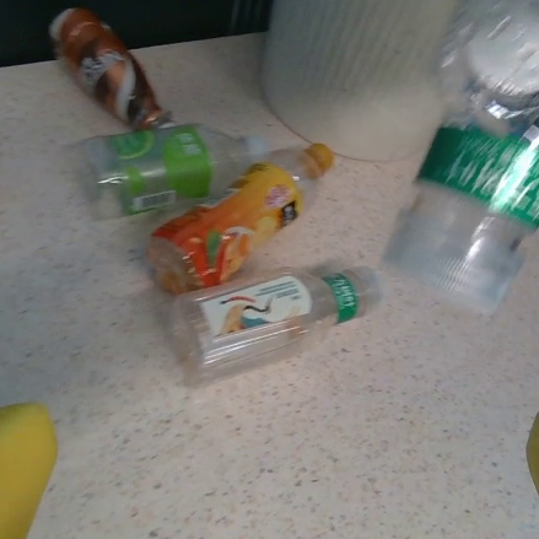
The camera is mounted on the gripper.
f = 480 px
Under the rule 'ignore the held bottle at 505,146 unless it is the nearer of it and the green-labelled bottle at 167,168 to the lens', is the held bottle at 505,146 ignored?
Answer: No
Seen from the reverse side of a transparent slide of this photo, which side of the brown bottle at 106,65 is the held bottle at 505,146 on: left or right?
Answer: Left
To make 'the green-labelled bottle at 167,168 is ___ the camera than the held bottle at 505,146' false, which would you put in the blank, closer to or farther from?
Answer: Closer to
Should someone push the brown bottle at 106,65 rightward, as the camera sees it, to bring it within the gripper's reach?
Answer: Yes
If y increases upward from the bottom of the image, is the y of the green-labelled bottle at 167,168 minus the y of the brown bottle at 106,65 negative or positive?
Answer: Negative
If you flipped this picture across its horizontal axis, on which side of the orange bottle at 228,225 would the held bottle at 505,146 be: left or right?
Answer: Right
